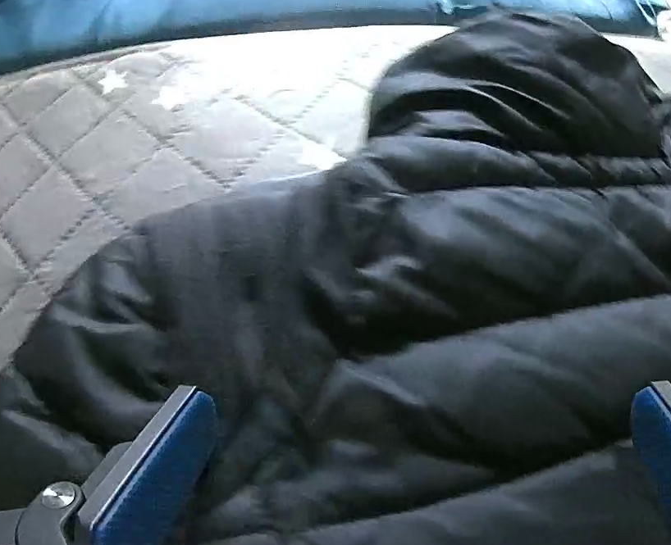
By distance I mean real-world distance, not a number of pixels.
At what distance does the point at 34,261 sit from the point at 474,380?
0.914ft

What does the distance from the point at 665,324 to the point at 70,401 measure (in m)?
0.214

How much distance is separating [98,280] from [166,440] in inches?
3.83

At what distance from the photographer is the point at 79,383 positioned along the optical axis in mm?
151

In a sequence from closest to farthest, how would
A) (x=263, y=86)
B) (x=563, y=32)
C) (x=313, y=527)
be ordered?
(x=313, y=527), (x=563, y=32), (x=263, y=86)

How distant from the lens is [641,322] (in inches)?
6.37

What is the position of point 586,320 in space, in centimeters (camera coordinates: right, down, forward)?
(8.7, 1.8, 16.2)

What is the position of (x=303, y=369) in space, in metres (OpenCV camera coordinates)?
(-0.010, 0.030, 0.155)

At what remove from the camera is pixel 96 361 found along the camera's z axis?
15.7 centimetres

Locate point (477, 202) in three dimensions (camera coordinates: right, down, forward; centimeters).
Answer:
(5.2, -2.6, 18.0)

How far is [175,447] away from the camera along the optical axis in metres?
0.100

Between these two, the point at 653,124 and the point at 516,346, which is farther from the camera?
the point at 653,124

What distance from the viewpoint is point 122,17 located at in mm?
1132

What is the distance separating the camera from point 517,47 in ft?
0.713

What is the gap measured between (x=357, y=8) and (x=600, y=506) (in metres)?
1.259

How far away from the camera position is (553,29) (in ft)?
0.728

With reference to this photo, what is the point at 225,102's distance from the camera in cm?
37.2

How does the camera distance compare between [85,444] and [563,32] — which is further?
[563,32]

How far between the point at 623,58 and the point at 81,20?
136.8 centimetres

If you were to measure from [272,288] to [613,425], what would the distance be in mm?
121

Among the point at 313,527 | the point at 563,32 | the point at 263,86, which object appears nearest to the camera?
the point at 313,527

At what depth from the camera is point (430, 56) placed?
0.237 meters

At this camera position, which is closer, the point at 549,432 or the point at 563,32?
the point at 549,432
